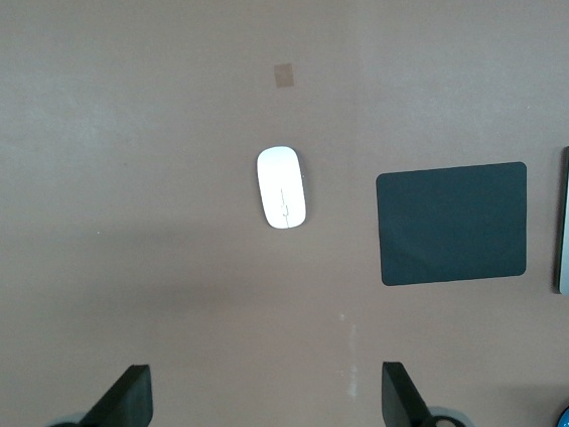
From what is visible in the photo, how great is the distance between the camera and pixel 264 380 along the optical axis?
592mm

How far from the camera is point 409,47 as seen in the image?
510 millimetres

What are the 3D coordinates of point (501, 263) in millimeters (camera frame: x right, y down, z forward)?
(310, 72, 547)

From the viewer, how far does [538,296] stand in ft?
1.812

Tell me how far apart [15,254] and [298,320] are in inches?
16.92

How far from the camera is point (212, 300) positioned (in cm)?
57.6

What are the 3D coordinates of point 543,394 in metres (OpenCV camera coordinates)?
(0.395, 0.276, 0.574)

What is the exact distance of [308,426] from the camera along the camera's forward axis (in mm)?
600

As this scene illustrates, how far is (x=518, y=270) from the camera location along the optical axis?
1.797ft

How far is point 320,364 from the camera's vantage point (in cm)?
58.3

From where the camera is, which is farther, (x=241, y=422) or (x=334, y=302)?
(x=241, y=422)

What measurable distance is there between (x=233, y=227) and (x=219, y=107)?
0.544 feet

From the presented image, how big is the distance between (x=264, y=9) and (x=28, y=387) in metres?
0.665

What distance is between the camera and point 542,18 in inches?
19.58

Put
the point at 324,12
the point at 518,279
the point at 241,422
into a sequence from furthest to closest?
the point at 241,422, the point at 518,279, the point at 324,12

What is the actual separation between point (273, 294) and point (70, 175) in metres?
0.334

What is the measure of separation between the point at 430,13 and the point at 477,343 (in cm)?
46.8

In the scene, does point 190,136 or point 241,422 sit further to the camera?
point 241,422

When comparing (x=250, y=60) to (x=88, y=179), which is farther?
(x=88, y=179)

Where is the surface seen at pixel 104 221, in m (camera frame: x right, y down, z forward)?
(-0.259, 0.011, 0.565)

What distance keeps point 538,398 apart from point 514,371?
0.061 m

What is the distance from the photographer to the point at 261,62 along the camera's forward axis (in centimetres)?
52.2

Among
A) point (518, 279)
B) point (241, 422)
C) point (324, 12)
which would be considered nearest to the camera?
point (324, 12)
